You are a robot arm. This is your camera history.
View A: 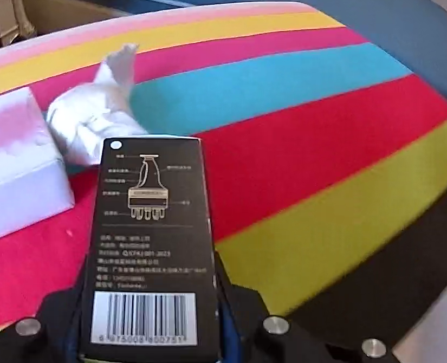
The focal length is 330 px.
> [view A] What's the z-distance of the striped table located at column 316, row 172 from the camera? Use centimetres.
18.9 cm
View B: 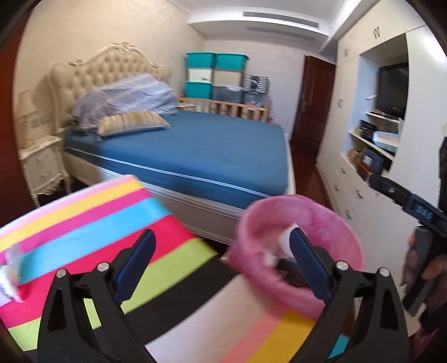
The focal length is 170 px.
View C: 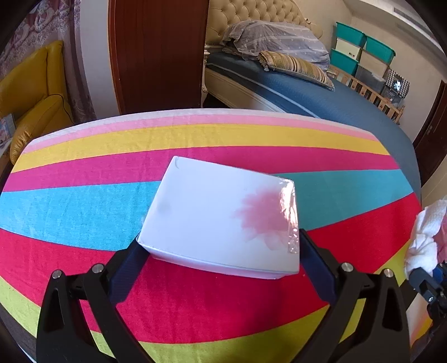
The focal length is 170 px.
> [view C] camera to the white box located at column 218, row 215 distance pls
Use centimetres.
9.6 cm
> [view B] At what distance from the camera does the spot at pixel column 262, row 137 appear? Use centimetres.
136.6 cm
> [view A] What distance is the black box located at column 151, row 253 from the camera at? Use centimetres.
9.5 cm
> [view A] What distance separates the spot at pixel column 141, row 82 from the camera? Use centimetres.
22.5 cm
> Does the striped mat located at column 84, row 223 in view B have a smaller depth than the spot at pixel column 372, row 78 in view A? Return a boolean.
true
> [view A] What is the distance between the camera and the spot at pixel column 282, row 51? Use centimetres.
28.6 cm
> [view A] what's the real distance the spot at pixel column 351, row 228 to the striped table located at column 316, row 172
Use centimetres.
3.9 cm
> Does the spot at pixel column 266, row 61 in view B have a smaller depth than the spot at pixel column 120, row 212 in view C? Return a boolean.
false
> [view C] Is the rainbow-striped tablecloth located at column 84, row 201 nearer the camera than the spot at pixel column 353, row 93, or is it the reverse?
the rainbow-striped tablecloth located at column 84, row 201
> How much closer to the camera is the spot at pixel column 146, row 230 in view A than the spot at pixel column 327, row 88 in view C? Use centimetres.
85.8 cm
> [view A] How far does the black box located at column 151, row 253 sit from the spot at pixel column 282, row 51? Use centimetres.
24.7 cm
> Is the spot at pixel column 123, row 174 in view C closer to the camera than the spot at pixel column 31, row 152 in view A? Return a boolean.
false
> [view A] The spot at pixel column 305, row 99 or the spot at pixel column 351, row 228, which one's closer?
the spot at pixel column 351, row 228
